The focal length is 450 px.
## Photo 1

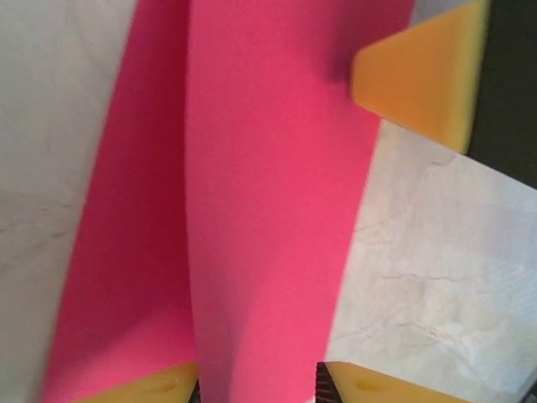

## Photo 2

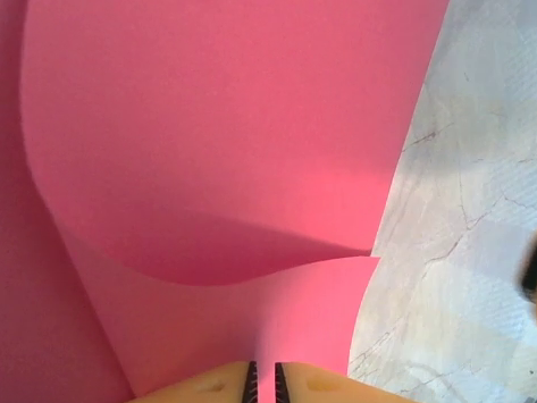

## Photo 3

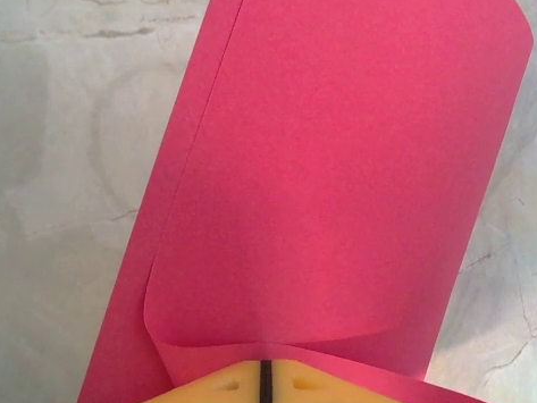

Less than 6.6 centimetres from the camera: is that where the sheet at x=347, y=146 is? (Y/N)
N.
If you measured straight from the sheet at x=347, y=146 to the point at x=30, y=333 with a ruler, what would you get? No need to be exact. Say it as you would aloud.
Seven centimetres.
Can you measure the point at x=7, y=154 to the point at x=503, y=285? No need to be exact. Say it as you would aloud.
Fifteen centimetres.
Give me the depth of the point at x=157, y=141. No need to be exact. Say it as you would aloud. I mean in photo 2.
Seven centimetres.
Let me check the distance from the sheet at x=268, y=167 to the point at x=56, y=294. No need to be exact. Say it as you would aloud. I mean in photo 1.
Six centimetres.
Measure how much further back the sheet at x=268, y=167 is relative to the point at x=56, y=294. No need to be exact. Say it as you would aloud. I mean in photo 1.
Four centimetres.
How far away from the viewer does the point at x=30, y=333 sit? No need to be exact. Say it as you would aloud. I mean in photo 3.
Seven centimetres.
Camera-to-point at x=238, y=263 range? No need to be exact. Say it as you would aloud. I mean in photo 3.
Eight centimetres.
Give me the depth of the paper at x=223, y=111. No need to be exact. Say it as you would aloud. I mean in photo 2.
Seven centimetres.
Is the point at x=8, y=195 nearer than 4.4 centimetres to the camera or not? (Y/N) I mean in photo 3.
N.
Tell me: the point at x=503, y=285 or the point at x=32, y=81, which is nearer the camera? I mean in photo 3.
The point at x=32, y=81.
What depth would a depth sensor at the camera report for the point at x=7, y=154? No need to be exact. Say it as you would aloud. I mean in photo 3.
Six centimetres.
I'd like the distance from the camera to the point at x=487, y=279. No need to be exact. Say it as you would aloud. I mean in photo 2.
Twenty-one centimetres.
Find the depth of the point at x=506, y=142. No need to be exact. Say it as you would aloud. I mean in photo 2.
Eighteen centimetres.
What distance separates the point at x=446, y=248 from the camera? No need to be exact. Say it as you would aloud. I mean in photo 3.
Thirteen centimetres.
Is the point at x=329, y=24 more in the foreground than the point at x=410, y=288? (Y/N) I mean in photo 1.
Y.
